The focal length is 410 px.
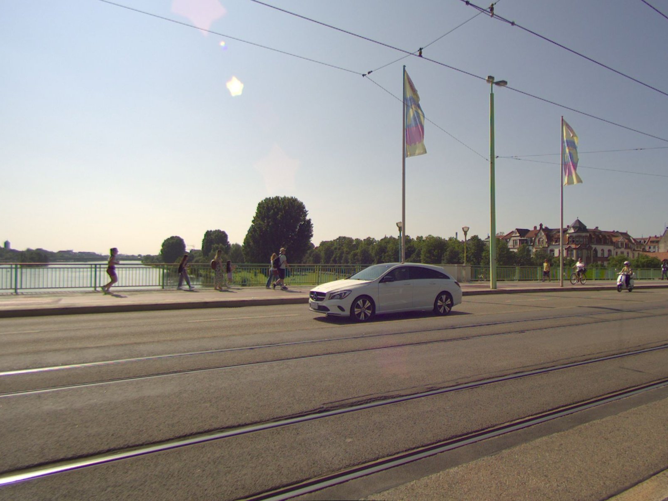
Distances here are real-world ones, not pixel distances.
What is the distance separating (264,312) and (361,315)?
280 cm

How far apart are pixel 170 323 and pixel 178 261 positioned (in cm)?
876

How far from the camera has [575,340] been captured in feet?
22.7

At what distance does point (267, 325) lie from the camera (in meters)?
9.23

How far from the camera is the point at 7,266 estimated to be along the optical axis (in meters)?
15.5

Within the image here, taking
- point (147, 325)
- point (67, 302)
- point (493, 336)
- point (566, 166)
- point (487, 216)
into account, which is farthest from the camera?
point (566, 166)

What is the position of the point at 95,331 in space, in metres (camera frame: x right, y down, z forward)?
(-4.84, 1.59, 8.54)

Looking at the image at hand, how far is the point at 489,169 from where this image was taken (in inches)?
847

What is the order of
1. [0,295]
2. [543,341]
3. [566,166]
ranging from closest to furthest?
[543,341] < [0,295] < [566,166]

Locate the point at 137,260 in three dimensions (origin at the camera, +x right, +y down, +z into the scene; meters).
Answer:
(-8.28, 0.41, 17.69)

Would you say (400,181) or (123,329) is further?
(400,181)

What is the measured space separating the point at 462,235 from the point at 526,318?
17794 mm

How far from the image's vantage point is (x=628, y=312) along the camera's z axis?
10.8 metres

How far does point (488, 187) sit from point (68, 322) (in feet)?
62.9

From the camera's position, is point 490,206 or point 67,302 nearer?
point 67,302

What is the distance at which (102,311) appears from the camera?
1218 cm

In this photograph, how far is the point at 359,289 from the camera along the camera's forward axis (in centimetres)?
1043

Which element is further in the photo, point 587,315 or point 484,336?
point 587,315

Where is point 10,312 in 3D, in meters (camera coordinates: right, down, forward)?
(-8.70, 1.59, 11.38)

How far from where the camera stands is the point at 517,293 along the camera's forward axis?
1833 centimetres

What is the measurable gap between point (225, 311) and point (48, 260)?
8.94 metres

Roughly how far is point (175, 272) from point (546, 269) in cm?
2555

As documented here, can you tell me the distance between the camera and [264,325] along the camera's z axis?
9.18 m
